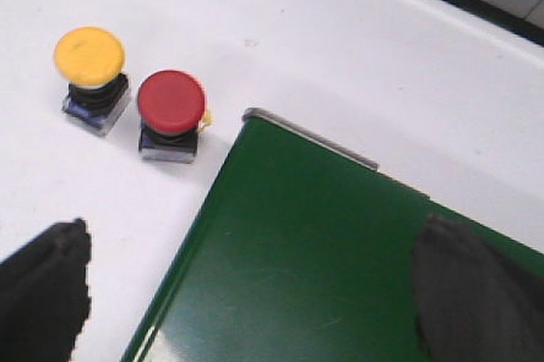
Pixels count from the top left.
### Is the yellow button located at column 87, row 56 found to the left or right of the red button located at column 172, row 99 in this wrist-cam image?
left

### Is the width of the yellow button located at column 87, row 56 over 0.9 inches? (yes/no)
yes

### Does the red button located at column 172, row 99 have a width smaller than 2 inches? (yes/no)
yes

